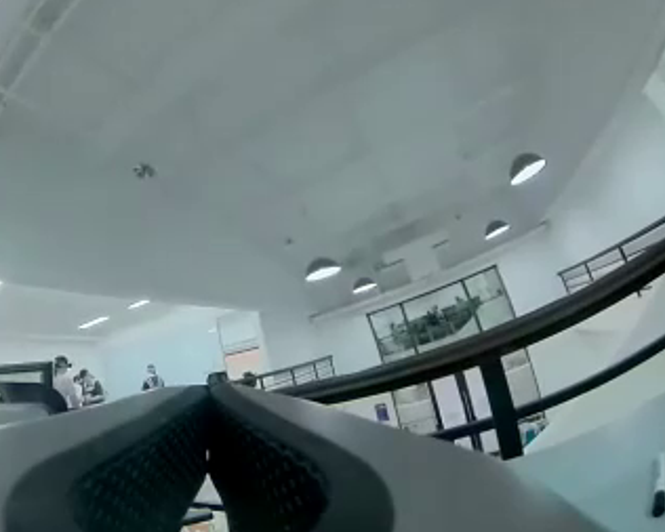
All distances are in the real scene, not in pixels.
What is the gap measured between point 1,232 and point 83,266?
0.919 metres

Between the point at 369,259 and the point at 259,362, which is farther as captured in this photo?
the point at 369,259

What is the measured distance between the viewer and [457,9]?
2864 millimetres

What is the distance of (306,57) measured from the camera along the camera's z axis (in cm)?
279.9

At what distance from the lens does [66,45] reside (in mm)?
1514

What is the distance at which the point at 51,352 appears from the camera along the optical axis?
474.6 cm

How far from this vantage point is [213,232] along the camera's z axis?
4.497 m

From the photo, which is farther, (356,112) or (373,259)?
(373,259)

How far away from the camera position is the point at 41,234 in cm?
212.4

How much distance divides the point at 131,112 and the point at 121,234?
4.583 ft

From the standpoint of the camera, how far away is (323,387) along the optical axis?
998 millimetres

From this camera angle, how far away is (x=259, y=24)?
7.452 feet

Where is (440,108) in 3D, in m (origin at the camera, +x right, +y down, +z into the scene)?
(1.579, -2.065, 4.250)

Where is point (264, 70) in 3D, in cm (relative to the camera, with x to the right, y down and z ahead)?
(-55.0, -189.4, 273.6)

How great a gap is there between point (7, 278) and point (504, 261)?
803.3 centimetres

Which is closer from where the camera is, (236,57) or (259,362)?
(236,57)

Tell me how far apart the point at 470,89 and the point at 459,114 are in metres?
0.459

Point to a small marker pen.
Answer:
(657, 499)
